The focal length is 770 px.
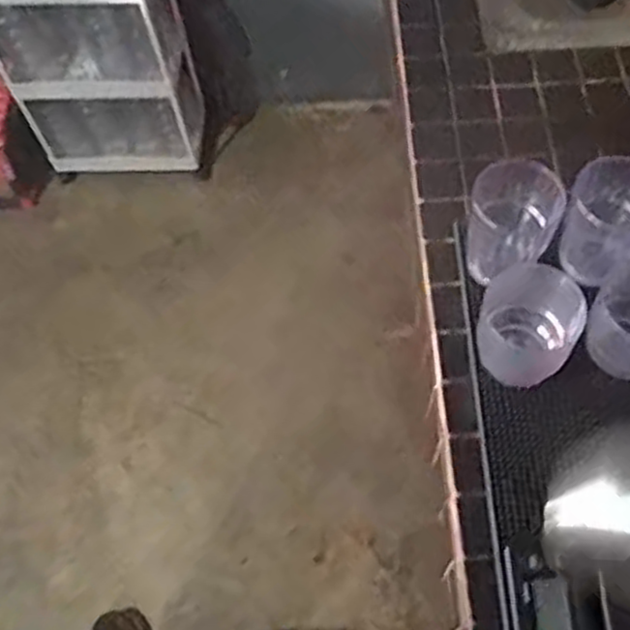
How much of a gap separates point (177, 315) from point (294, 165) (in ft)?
1.563

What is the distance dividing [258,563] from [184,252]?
746 millimetres

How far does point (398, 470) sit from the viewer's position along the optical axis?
60.62 inches

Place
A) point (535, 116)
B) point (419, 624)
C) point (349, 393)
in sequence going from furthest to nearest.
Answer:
point (349, 393)
point (419, 624)
point (535, 116)

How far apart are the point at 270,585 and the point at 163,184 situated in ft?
3.280

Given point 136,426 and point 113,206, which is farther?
point 113,206

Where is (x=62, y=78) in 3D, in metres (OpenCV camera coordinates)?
(-0.555, -0.520, 1.706)

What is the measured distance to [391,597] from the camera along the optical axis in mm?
1475

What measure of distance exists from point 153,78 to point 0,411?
788mm

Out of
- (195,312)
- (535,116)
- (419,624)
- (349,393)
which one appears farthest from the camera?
(195,312)

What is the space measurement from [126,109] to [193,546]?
0.965m

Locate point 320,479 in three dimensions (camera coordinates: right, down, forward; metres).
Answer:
(0.013, 0.325, 1.557)

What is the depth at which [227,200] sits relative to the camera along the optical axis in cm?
192.1

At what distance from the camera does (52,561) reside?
61.24 inches

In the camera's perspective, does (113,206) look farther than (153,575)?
Yes

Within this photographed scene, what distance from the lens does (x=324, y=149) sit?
6.333 ft

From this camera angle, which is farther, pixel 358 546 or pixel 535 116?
pixel 358 546

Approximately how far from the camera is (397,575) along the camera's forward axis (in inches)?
58.55

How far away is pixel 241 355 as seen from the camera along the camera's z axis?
1.713 meters

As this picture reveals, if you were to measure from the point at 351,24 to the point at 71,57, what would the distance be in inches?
27.44

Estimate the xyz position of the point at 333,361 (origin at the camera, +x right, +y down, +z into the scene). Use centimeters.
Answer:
(4.0, 9.7, 164.3)

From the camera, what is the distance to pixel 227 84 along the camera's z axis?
1970 mm

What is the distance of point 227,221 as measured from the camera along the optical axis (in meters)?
1.887
